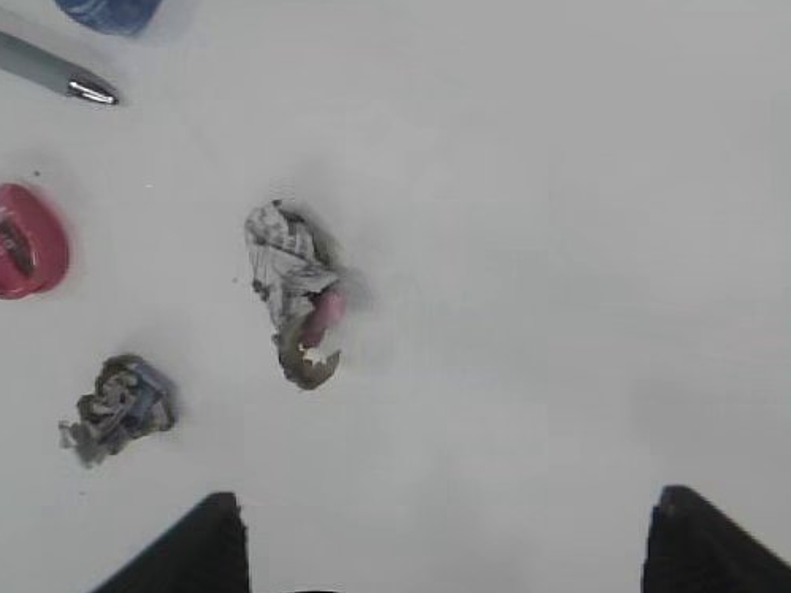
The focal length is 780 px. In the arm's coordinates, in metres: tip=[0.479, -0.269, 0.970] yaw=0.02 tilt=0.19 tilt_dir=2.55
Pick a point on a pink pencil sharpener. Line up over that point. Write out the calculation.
Pink pencil sharpener: at (5, 240)
Spot straight below the gripper: (510, 269)
Offset right in the picture ~ -0.190 m
Offset up in the picture ~ 0.009 m
Picture right, in the arm's axes = (cos(yaw), sin(yaw)) = (cos(0.02), sin(0.02)) = (1.000, 0.020)
Picture up, in the arm's axes = (-sin(yaw), cos(yaw)) = (-0.020, 1.000)
Move = offset right * picture right + offset up * picture up = -0.190 * (1.000, 0.020) + 0.009 * (-0.020, 1.000) = (-0.190, 0.005) m
New position = tip + move = (0.479, -0.269) + (-0.190, 0.005) = (0.289, -0.264) m
Distance to move = sqrt((-0.190)**2 + 0.005**2) = 0.190 m
Lined up before the move (within 0.02 m)? 0.190 >= 0.02, so no
